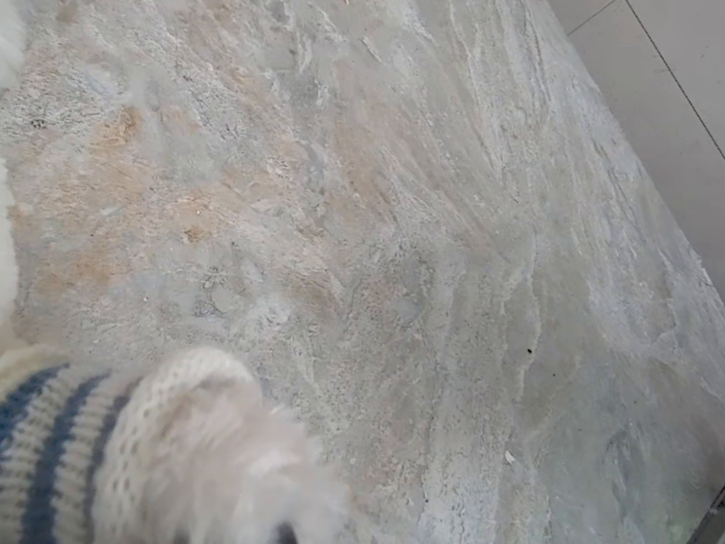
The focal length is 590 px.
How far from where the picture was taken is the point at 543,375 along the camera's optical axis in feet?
1.355

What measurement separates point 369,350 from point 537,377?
5.43 inches

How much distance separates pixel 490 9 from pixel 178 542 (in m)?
0.577

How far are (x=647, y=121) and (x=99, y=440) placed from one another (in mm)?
726

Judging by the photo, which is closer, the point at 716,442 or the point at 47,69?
the point at 47,69

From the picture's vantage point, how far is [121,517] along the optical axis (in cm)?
8.3

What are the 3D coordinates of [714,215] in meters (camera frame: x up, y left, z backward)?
(0.059, -0.348, -0.688)

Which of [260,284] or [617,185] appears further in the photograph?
[617,185]

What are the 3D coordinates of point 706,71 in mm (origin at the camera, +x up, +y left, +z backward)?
(192, -335, -661)

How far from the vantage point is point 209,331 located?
0.258 meters

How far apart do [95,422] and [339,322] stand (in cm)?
22.5

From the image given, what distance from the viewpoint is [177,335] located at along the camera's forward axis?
24.7cm

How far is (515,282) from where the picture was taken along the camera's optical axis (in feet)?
1.418

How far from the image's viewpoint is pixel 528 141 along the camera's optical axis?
52.0cm

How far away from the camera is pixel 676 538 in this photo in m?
0.445

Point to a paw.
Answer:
(232, 466)

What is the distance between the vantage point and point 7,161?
0.219 m

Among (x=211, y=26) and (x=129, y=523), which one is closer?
(x=129, y=523)
